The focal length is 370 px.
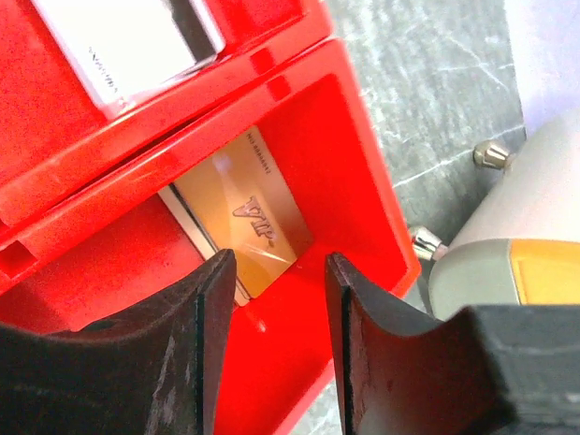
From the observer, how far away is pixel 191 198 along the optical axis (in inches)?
7.26

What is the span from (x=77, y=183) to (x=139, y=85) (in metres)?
0.074

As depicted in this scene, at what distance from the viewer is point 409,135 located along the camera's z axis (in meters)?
0.287

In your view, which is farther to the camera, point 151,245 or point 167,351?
point 151,245

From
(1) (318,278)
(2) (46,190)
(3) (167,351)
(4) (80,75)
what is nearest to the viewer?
(3) (167,351)

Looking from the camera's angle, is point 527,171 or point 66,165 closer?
point 66,165

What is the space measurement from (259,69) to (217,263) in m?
0.066

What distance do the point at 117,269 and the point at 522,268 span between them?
0.695ft

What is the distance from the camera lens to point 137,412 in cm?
6.1

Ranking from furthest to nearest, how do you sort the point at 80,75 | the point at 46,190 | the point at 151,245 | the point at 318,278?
the point at 318,278, the point at 151,245, the point at 80,75, the point at 46,190

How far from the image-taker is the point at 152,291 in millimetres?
185

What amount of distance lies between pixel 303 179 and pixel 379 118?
104mm

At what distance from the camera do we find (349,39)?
241 millimetres

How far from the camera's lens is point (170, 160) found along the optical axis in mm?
105

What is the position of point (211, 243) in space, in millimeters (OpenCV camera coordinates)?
(-41, 14, 194)

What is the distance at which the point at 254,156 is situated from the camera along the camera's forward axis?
200 millimetres

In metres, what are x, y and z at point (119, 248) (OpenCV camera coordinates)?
(-0.080, 0.014, 0.172)

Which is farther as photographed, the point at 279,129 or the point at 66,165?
the point at 279,129

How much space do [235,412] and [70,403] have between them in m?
0.129

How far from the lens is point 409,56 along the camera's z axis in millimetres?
276

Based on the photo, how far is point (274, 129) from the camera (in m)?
0.185

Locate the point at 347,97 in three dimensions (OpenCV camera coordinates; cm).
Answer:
(2.2, -4.6, 14.0)

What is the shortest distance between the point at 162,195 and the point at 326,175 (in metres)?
0.080
